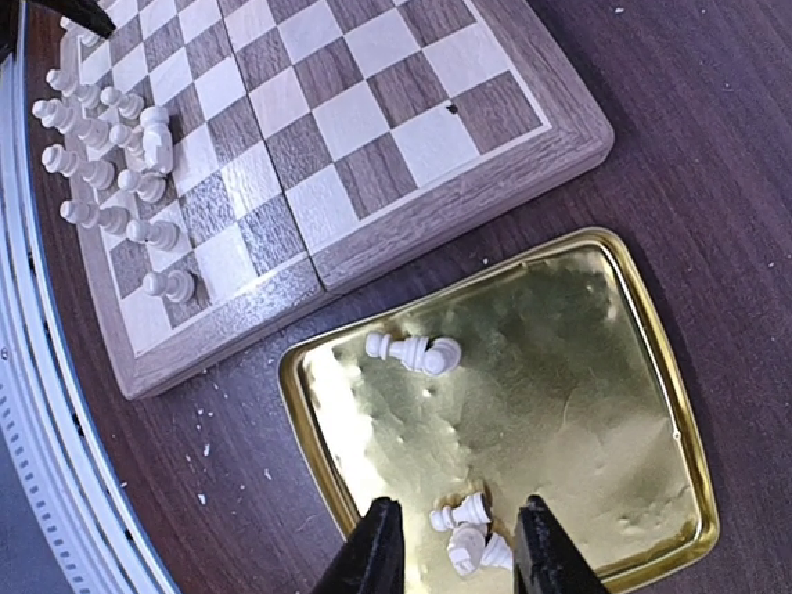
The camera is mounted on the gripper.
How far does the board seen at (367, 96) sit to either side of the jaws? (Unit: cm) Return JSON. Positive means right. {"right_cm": -4.0}
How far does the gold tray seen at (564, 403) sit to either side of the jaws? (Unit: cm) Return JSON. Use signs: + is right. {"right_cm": 5.1}
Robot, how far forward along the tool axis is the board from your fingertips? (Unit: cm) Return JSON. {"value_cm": 15.7}
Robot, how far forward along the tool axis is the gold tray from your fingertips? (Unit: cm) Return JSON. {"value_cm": 10.1}
